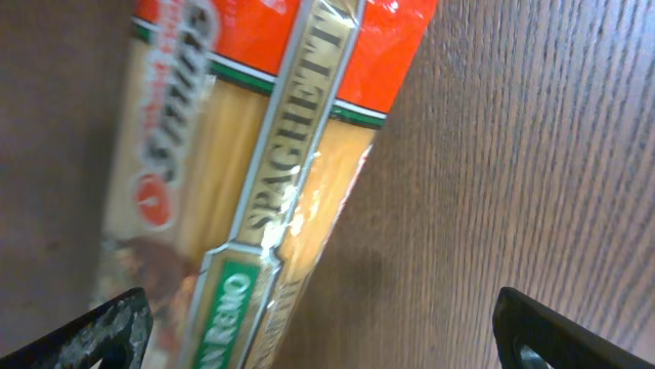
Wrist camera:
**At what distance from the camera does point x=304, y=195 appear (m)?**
0.108 m, roughly.

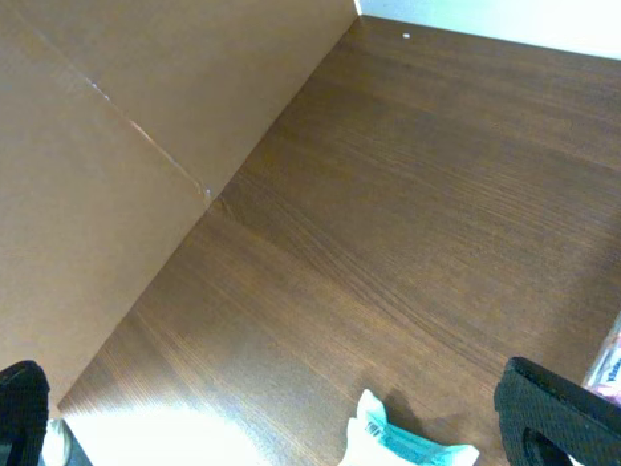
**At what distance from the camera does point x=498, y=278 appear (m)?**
0.485 m, roughly.

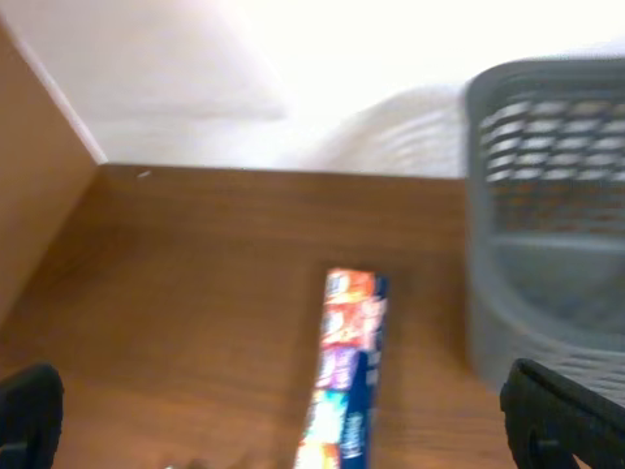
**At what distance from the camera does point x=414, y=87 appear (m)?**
0.591 m, roughly.

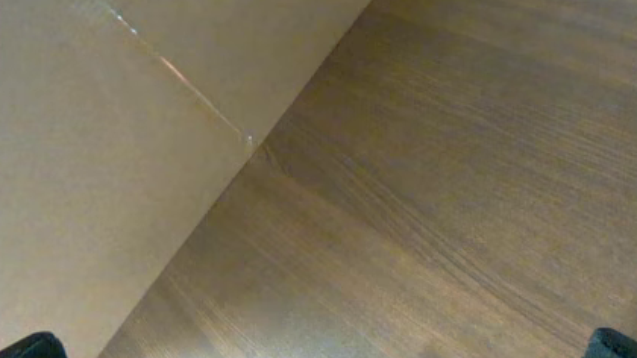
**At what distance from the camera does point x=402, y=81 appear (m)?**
0.640 m, roughly.

